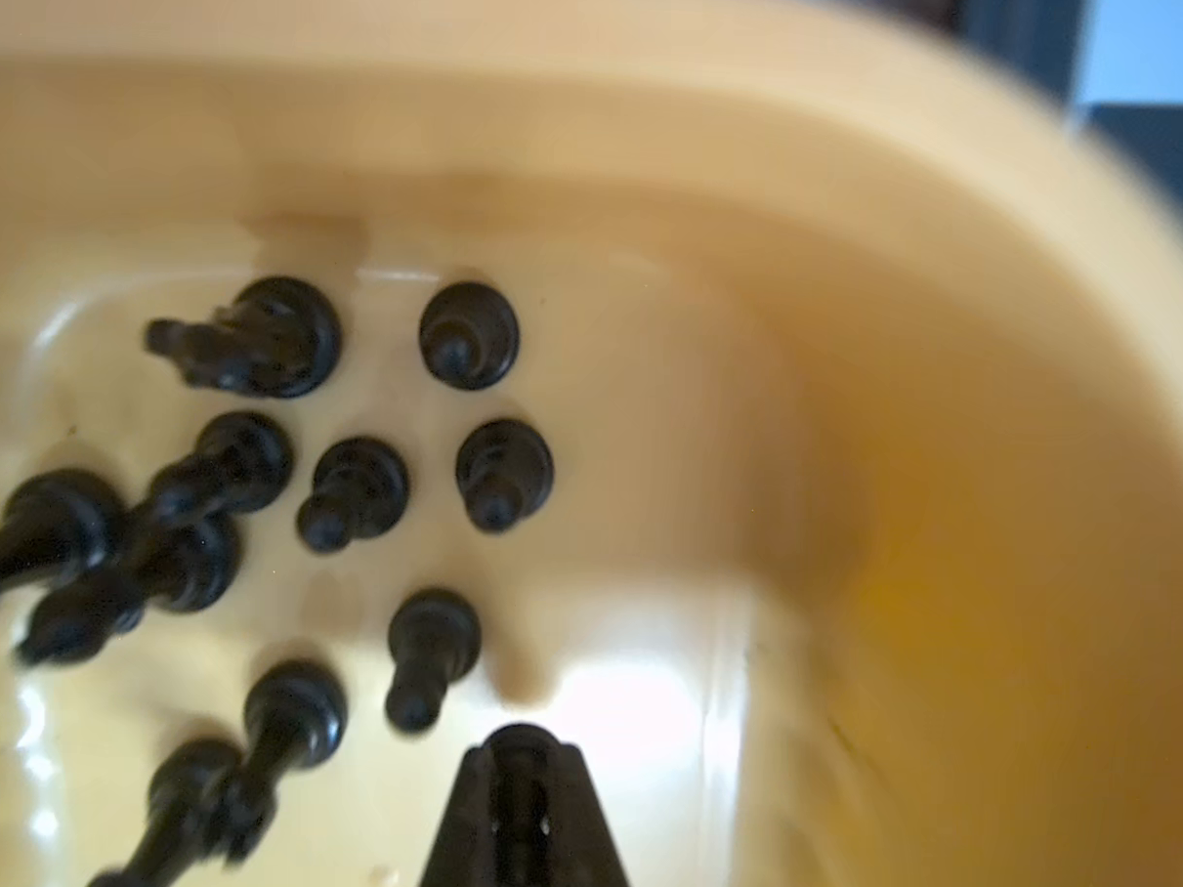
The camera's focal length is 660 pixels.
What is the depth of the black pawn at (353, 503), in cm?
10.2
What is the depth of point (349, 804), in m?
0.12
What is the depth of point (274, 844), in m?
0.12
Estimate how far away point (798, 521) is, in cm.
10.4
